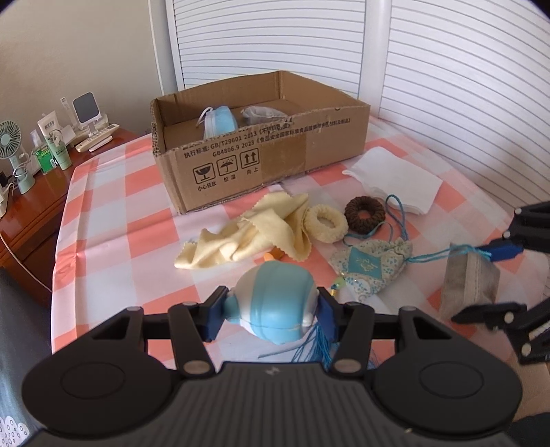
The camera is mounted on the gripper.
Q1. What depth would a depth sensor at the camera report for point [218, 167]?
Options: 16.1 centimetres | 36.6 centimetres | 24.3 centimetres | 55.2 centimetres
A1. 24.3 centimetres

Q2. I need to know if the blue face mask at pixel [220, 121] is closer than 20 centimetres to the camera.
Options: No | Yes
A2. No

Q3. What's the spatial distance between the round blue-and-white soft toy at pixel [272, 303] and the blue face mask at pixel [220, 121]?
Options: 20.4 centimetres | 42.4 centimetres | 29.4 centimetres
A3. 29.4 centimetres

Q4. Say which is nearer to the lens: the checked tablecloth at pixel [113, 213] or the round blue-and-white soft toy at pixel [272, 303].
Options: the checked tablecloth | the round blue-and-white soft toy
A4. the round blue-and-white soft toy

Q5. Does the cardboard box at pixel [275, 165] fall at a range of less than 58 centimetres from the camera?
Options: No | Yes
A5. Yes

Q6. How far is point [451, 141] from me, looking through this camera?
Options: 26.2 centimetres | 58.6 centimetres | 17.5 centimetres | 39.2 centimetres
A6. 39.2 centimetres

